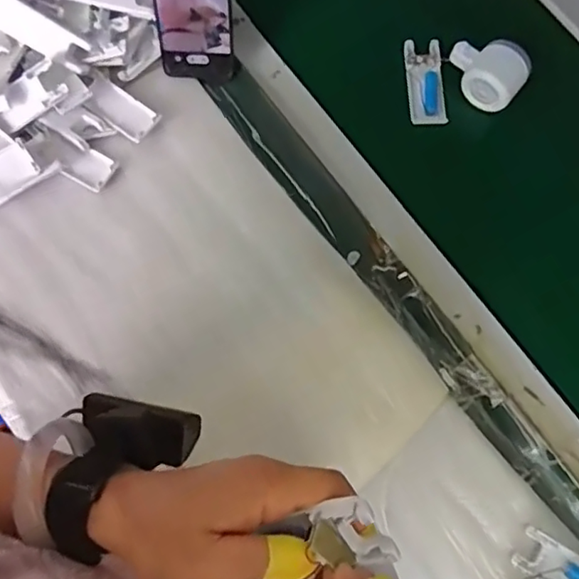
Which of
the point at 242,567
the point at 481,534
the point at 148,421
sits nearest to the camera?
the point at 242,567

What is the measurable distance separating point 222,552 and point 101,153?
0.471 metres

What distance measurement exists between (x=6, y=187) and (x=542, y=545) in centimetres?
62.0

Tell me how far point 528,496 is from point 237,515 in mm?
382

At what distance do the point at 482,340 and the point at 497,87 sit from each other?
275mm

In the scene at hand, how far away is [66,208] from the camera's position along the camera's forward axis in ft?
1.998

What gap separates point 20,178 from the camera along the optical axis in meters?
0.566

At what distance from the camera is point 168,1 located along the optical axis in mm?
564

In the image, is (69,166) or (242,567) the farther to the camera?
(69,166)

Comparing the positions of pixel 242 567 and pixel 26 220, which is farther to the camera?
pixel 26 220

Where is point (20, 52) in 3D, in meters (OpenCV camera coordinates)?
(-0.270, -0.239, 0.579)

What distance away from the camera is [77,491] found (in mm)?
304

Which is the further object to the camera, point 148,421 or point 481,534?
point 481,534

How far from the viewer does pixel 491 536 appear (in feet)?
1.753

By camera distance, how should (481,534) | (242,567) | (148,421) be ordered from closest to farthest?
1. (242,567)
2. (148,421)
3. (481,534)

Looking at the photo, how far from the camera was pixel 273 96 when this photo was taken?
2.138 ft

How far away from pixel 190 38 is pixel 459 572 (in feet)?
1.955

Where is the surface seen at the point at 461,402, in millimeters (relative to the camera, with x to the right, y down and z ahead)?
(172, 112, 559)

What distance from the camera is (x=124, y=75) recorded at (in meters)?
0.610

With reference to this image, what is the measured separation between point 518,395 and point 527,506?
0.104 meters

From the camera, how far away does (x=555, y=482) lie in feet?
1.790

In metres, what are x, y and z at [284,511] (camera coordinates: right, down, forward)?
(-0.002, 0.110, 0.281)

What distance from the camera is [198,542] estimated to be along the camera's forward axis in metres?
0.262
